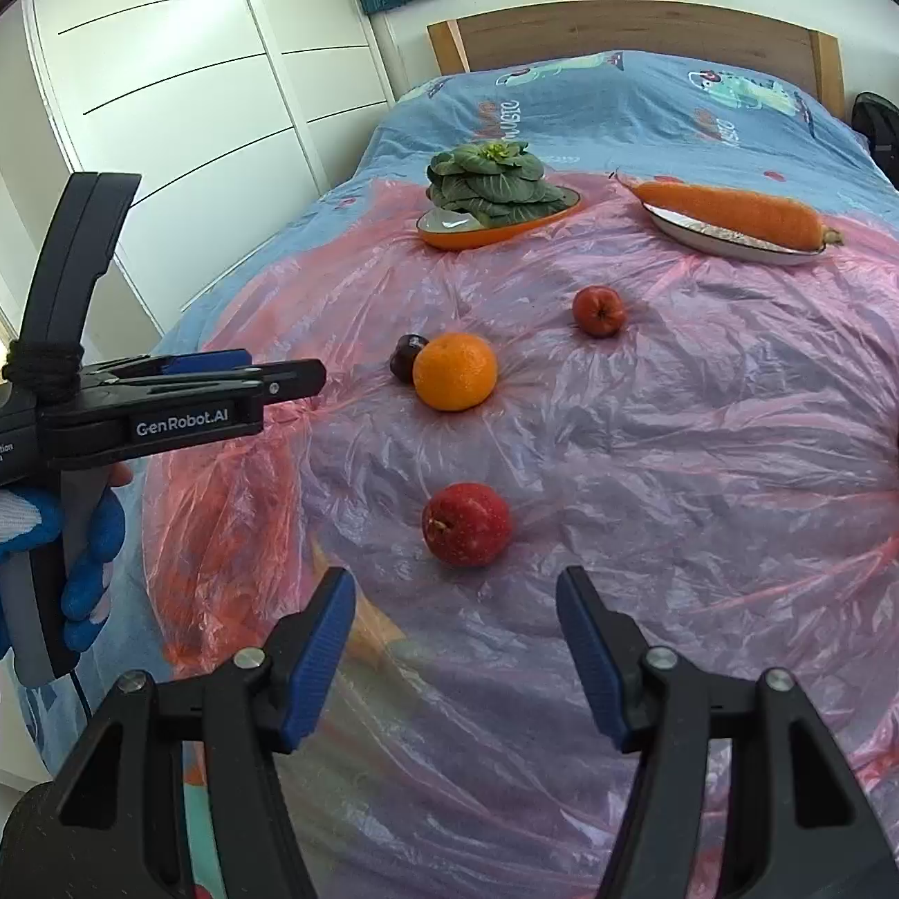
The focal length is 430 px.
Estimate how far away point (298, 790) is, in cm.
11.7
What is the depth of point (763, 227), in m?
0.254
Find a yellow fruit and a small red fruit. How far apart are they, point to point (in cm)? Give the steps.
Yellow fruit: at (458, 366), depth ≈ 21.3 cm
Small red fruit: at (465, 519), depth ≈ 15.7 cm
Difference across the image ≈ 7.0 cm
Depth difference = 21.3 − 15.7 = 5.6 cm
Distance = √(difference across the image² + depth difference²) = √(7.0² + 5.6²) = 9.0 cm
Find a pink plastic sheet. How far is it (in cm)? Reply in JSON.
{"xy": [711, 457], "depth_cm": 16.1}
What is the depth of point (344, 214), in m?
0.581
